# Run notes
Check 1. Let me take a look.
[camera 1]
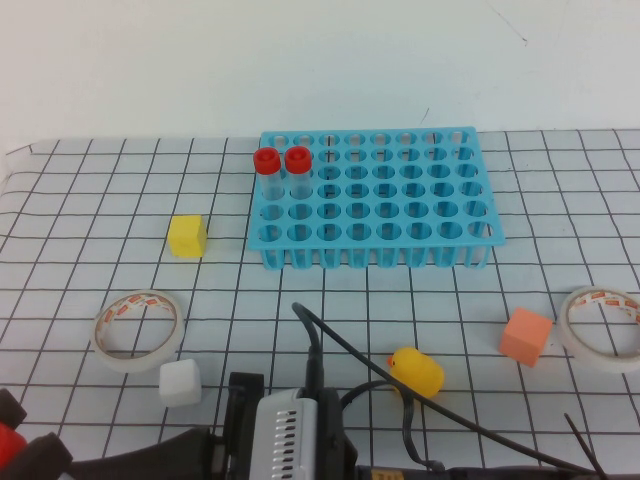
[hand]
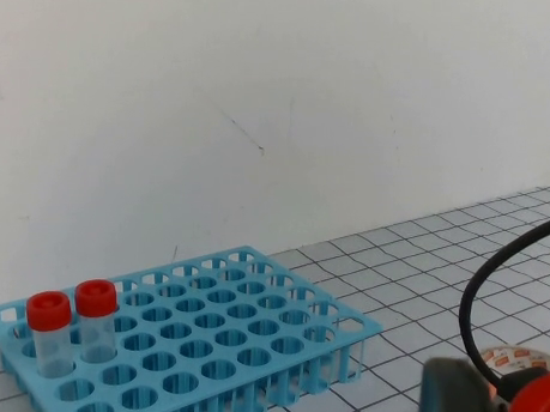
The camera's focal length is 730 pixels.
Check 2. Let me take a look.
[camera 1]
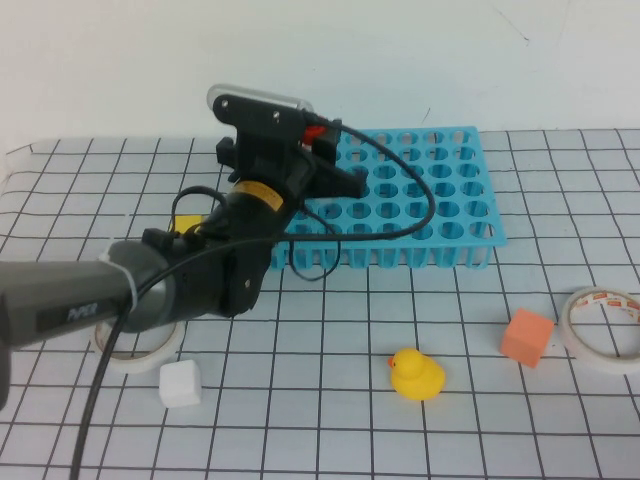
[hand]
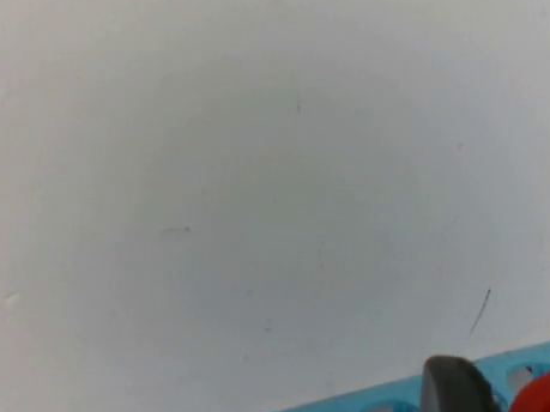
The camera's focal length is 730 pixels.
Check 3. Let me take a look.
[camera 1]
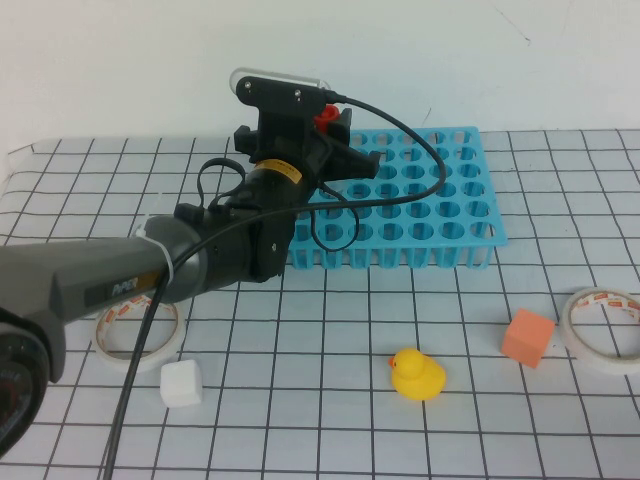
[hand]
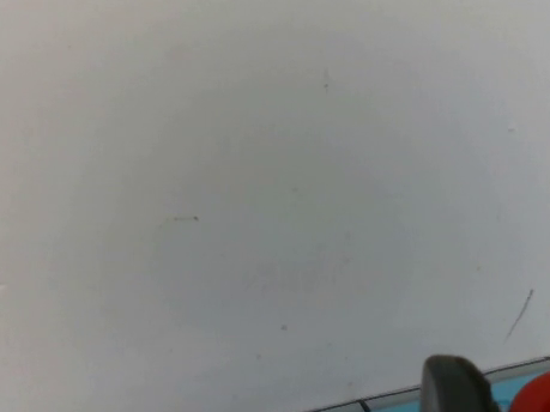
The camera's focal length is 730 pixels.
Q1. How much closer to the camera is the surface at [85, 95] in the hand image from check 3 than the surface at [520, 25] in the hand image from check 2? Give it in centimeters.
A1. 8.6 cm

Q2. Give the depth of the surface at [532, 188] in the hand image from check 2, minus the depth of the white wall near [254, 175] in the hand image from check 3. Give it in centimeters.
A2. 9.5 cm

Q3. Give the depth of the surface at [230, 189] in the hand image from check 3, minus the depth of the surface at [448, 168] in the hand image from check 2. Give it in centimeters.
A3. -7.3 cm

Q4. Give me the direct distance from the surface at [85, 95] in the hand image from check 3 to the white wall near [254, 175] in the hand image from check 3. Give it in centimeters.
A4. 6.9 cm

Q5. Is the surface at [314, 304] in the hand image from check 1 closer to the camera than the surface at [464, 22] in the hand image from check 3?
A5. no

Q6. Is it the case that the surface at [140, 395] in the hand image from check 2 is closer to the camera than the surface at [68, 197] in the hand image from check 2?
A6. no

